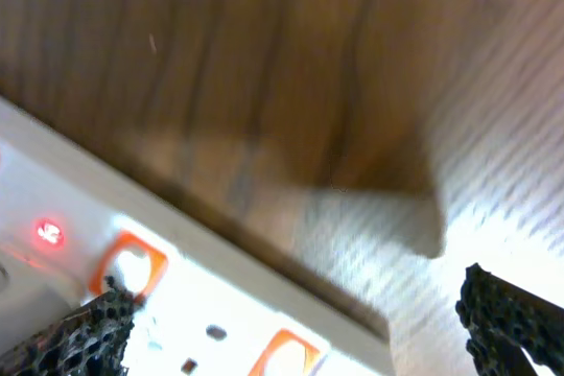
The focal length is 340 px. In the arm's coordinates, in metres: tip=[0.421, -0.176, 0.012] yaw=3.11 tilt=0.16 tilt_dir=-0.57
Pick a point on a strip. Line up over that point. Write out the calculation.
Strip: at (188, 304)
Spot straight below the gripper: (281, 292)
Offset right in the image ≈ -0.026 m
Offset up in the image ≈ 0.000 m
Image right, in the arm's axes = (cos(yaw), sin(yaw)) = (cos(3.11), sin(3.11)) = (-1.000, 0.032)
Image up, in the arm's axes = (-sin(yaw), cos(yaw)) = (-0.032, -1.000)
Move = offset right * image right + offset up * image up = -0.026 * (-1.000, 0.032) + 0.000 * (-0.032, -1.000) = (0.026, -0.001) m
Goal = tip + move = (0.421, -0.176) + (0.026, -0.001) = (0.447, -0.177) m
Distance to move = sqrt(0.026^2 + (-0.001)^2) = 0.026 m
Already lined up (within 0.02 m)? 0.026 >= 0.02, so no
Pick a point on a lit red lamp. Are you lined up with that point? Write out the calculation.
Lit red lamp: at (47, 232)
Spot straight below the gripper: (281, 292)
Offset right in the image ≈ -0.065 m
Offset up in the image ≈ 0.021 m
Image right, in the arm's axes = (cos(yaw), sin(yaw)) = (cos(3.11), sin(3.11)) = (-1.000, 0.032)
Image up, in the arm's axes = (-sin(yaw), cos(yaw)) = (-0.032, -1.000)
Move = offset right * image right + offset up * image up = -0.065 * (-1.000, 0.032) + 0.021 * (-0.032, -1.000) = (0.064, -0.023) m
Goal = tip + move = (0.421, -0.176) + (0.064, -0.023) = (0.485, -0.199) m
Distance to move = sqrt(0.064^2 + (-0.023)^2) = 0.068 m
Lined up (within 0.02 m)? 0.068 >= 0.02, so no
